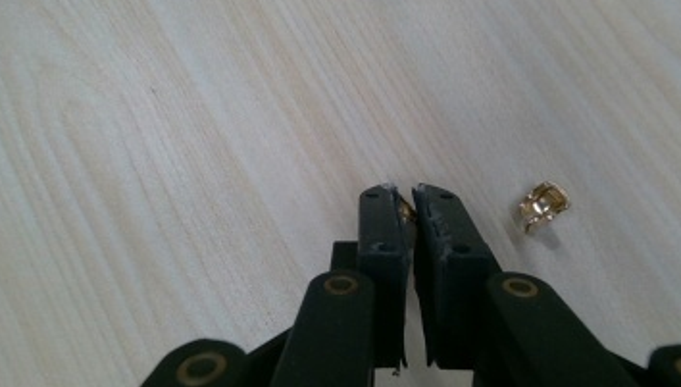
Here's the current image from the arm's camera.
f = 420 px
What's the z-distance of the pale wooden tabletop seen at <197, 101> from the camera? Measure in m. Round it. Answer: 0.12
